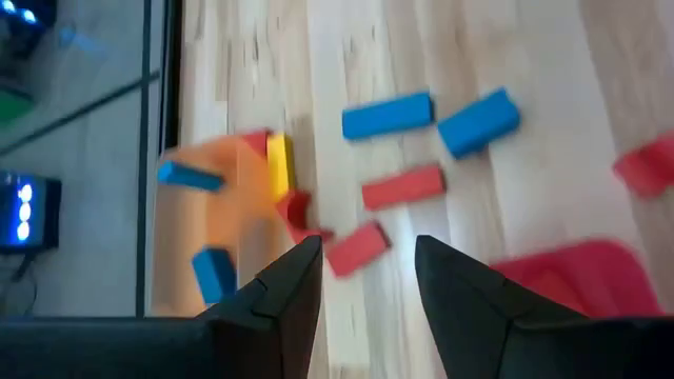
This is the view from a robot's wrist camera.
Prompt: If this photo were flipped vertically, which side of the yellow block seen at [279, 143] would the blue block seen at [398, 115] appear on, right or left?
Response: Right.

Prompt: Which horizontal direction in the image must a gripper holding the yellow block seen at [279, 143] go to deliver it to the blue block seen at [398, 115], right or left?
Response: Right.

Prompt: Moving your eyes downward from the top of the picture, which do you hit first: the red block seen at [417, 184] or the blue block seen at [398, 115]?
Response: The blue block.

